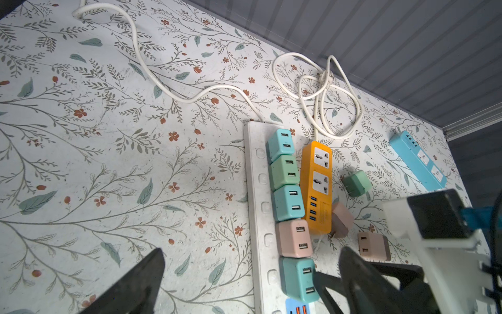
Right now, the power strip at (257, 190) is 7.0 in from the gripper tips.
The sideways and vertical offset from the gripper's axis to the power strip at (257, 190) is 0.4 in to the right and 3.1 in down.
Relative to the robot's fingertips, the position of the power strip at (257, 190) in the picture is higher.
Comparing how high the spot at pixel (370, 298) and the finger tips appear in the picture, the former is lower.
